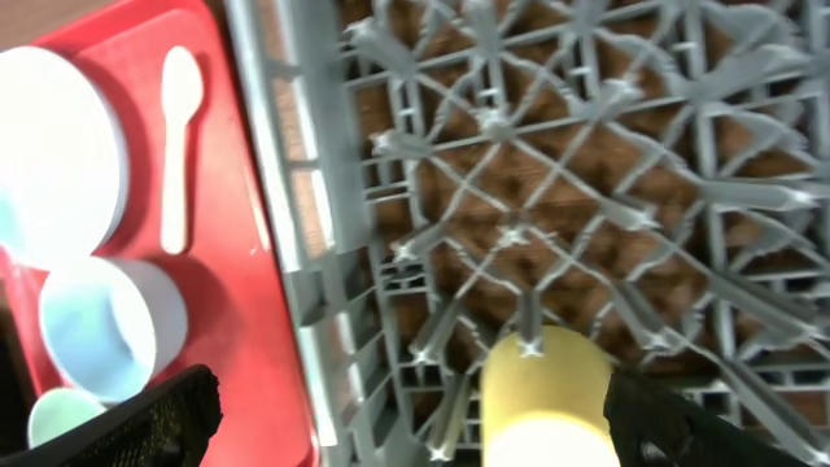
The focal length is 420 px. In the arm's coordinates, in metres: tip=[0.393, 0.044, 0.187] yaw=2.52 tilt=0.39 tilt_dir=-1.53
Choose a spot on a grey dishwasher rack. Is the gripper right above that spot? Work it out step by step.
Grey dishwasher rack: pixel (519, 195)
Spot straight below the gripper: (483, 250)
Error right in the picture ≈ 0.022 m
Error up in the picture ≈ 0.037 m
Picture right, in the arm's axes = (cos(yaw), sin(yaw)) = (cos(2.52), sin(2.52)) = (-0.813, 0.582)
Picture up, in the arm's axes = (-sin(yaw), cos(yaw)) = (-0.582, -0.813)
Move = error right × picture right + error up × picture up = 0.022 × (-0.813, 0.582) + 0.037 × (-0.582, -0.813) = (-0.039, -0.017) m
Goal = tip + move = (0.393, 0.044) + (-0.039, -0.017) = (0.354, 0.027) m
Distance to move = √((-0.039)² + (-0.017)²) = 0.043 m
Lined up (within 0.02 m)? 0.043 ≥ 0.02, so no
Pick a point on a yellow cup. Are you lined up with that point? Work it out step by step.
Yellow cup: pixel (546, 402)
Spot straight below the gripper: (483, 250)
Error right in the picture ≈ 0.037 m
Error up in the picture ≈ -0.047 m
Picture right, in the arm's axes = (cos(yaw), sin(yaw)) = (cos(2.52), sin(2.52)) = (-0.813, 0.582)
Picture up, in the arm's axes = (-sin(yaw), cos(yaw)) = (-0.582, -0.813)
Move = error right × picture right + error up × picture up = 0.037 × (-0.813, 0.582) + (-0.047) × (-0.582, -0.813) = (-0.003, 0.060) m
Goal = tip + move = (0.393, 0.044) + (-0.003, 0.060) = (0.390, 0.104) m
Distance to move = √((-0.003)² + 0.060²) = 0.060 m
Lined up (within 0.02 m)? 0.060 ≥ 0.02, so no
